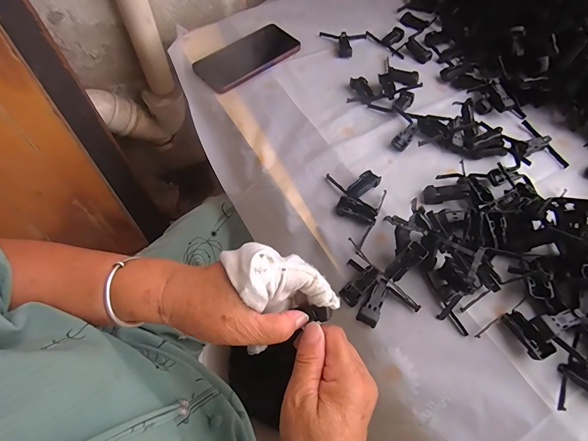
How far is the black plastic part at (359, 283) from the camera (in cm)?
34.9
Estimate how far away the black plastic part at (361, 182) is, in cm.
41.2
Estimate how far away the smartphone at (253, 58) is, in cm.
52.9
